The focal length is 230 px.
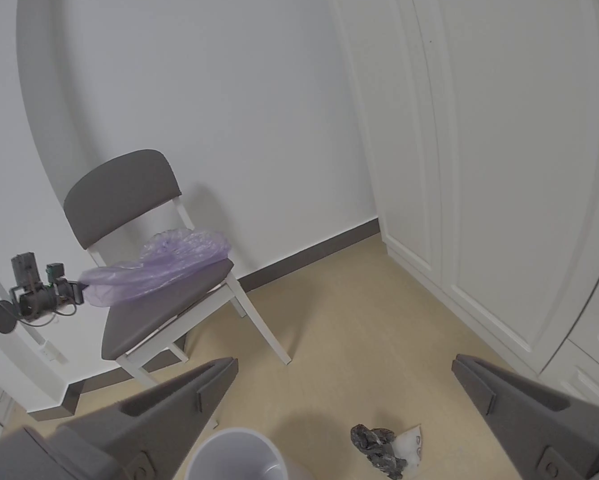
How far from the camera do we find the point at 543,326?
295mm

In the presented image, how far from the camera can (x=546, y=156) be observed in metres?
0.214

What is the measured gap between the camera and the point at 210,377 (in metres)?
0.076

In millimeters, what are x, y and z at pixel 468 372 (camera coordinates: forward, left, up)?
(69, -65, -54)

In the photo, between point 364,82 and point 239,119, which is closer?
point 364,82

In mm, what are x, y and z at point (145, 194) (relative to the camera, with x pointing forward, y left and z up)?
(714, 520, 148)

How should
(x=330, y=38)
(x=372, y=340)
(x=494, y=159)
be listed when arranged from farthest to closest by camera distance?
(x=330, y=38)
(x=372, y=340)
(x=494, y=159)

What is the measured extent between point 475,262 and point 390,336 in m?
0.376

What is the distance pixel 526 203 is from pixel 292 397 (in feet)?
2.579

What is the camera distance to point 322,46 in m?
0.810

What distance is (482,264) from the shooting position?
0.445 m

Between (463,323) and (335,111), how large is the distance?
984 mm

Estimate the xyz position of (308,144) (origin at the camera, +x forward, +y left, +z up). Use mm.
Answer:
(979, -33, 418)

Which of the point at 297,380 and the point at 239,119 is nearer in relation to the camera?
the point at 297,380

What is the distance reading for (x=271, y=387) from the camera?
0.697 metres

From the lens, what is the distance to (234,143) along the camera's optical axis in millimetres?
917

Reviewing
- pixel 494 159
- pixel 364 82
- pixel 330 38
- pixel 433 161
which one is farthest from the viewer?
pixel 330 38

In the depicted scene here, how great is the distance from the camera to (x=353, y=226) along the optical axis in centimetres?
119.5

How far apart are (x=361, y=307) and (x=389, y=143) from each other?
60.0 centimetres

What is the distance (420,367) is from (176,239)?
793mm

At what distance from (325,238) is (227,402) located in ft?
2.765

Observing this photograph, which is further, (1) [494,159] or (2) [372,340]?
(2) [372,340]

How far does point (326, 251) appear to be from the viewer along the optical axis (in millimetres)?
1216
